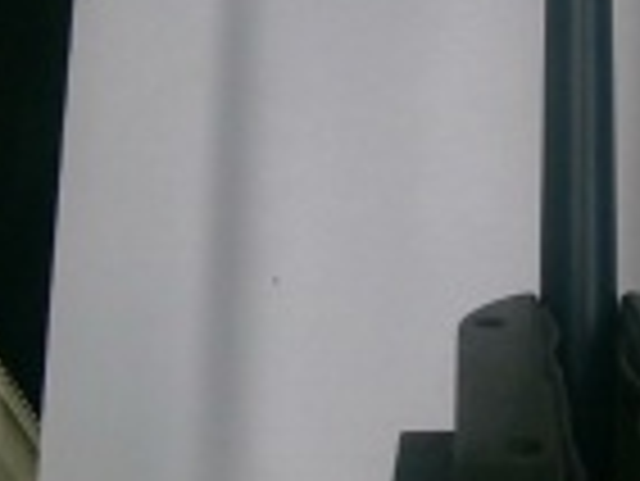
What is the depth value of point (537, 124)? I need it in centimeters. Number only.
20.8
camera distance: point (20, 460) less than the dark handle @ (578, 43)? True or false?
false
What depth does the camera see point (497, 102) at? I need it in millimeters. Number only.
209
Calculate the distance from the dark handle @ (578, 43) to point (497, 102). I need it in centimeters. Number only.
11.5
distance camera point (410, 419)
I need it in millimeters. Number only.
205
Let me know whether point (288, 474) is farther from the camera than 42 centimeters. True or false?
false
